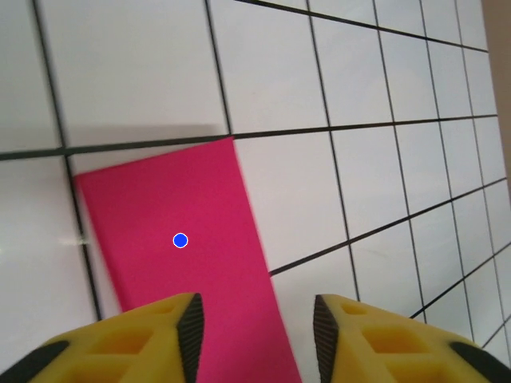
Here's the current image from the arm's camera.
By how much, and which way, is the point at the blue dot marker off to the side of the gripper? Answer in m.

0.045 left

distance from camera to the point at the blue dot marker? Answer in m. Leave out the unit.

0.183

